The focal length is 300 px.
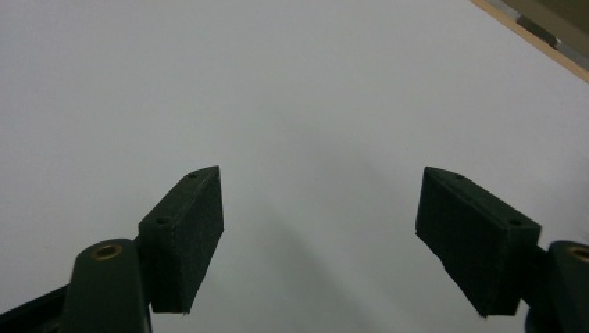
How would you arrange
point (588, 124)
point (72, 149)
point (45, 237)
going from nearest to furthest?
point (45, 237)
point (72, 149)
point (588, 124)

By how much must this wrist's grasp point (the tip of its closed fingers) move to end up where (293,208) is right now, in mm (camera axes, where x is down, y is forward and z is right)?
(16, 47, -9)

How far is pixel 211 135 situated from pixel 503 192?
195 millimetres

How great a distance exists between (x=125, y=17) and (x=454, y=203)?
0.226 metres

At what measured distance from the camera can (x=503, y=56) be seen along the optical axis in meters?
0.303

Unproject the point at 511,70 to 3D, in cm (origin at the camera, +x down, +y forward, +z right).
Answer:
(-9.4, 29.1, 21.2)

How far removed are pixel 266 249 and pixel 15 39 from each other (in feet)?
0.605

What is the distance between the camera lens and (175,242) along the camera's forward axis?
0.219ft

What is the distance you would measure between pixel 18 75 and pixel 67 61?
0.024 meters

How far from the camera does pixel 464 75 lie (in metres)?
0.266

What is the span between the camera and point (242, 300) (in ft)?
0.429

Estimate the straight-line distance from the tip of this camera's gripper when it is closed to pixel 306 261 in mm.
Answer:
52

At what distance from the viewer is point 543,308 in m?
0.063

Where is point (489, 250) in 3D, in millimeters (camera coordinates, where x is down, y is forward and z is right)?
(20, 70, 46)

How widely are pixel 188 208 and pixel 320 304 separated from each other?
91 millimetres

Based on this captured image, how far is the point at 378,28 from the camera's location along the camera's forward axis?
0.272 m

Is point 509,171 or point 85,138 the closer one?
point 85,138

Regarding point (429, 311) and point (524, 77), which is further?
point (524, 77)

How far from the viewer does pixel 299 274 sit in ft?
0.468

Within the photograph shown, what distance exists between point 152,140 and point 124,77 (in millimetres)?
49

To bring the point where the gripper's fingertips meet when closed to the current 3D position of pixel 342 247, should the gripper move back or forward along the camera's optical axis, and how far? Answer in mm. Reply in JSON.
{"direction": "forward", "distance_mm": 42}

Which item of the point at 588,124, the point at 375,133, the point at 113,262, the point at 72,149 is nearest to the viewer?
the point at 113,262

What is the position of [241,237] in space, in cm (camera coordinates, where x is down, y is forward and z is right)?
(3.4, 14.4, -2.5)

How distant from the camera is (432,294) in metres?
0.154

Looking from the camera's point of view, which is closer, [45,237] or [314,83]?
[45,237]

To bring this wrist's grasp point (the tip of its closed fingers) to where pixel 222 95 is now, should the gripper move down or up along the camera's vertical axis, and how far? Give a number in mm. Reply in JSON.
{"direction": "up", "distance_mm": 51}

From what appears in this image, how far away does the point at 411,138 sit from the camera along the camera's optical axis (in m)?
0.209
